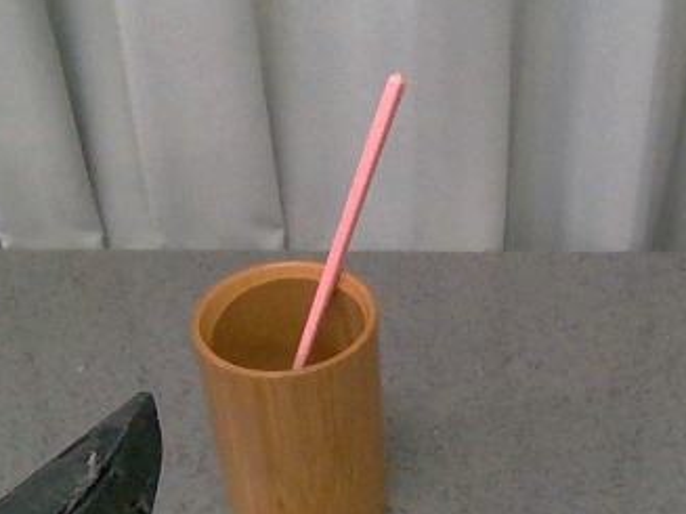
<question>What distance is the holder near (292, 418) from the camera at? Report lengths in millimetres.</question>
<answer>352 millimetres.</answer>
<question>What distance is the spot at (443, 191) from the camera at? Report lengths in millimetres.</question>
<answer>616 millimetres.</answer>
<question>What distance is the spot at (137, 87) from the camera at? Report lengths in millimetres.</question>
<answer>579 millimetres.</answer>
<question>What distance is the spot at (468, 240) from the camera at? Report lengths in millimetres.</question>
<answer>641 millimetres.</answer>
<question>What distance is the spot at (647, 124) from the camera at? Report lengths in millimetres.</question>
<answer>577 millimetres.</answer>
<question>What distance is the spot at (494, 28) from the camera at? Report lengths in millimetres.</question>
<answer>555 millimetres.</answer>
